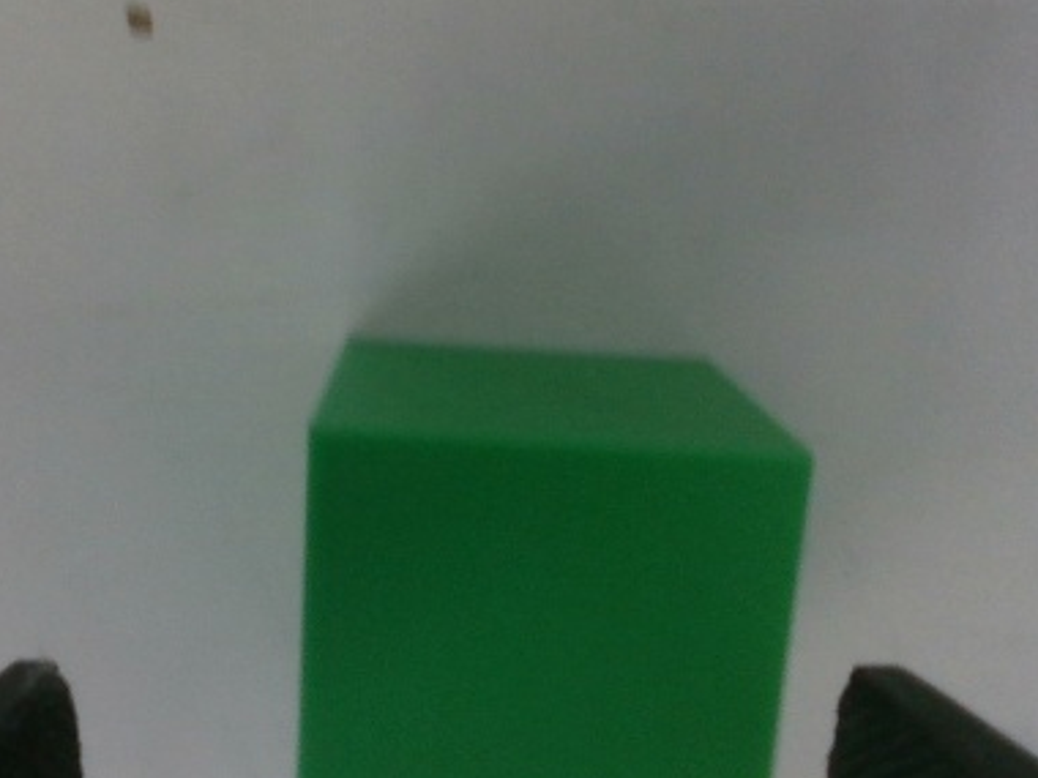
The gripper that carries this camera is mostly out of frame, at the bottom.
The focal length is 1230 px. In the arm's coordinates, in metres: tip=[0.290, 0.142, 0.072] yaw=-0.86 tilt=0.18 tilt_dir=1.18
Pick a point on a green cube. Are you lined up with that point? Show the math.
Green cube: at (553, 615)
Spot straight below the gripper: (459, 725)
Gap right in the picture ≈ 0.009 m
Gap up in the picture ≈ 0.012 m
Picture right, in the arm's axes = (cos(yaw), sin(yaw)) = (cos(-0.86), sin(-0.86)) = (0.652, -0.758)
Picture up, in the arm's axes = (-sin(yaw), cos(yaw)) = (0.758, 0.652)
Move = gap right × picture right + gap up × picture up = 0.009 × (0.652, -0.758) + 0.012 × (0.758, 0.652) = (0.015, 0.001) m
New position = tip + move = (0.290, 0.142) + (0.015, 0.001) = (0.305, 0.143) m
Length of the move = √(0.015² + 0.001²) = 0.015 m
Lined up (within 0.02 m)? 0.015 < 0.02, so yes
